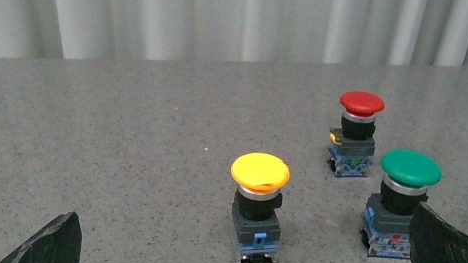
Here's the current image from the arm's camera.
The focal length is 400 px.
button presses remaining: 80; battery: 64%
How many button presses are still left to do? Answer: 80 button presses
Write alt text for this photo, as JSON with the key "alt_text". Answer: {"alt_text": "A gripper's view of a speckled tabletop with red, yellow and green-topped button-like objects on blocky dark bases"}
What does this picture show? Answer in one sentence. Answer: Three button-like objects with round red, yellow and green tops stand on a grey-brown speckled tabletop, with dark gripper fingers at the bottom corners.
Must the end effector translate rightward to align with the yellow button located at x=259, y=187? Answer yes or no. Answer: Yes
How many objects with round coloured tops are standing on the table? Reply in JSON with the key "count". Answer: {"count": 3}
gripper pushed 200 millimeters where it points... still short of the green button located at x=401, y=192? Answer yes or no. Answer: No
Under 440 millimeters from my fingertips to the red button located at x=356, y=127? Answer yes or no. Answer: Yes
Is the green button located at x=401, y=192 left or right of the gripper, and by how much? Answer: Best guess: 125 millimeters to the right.
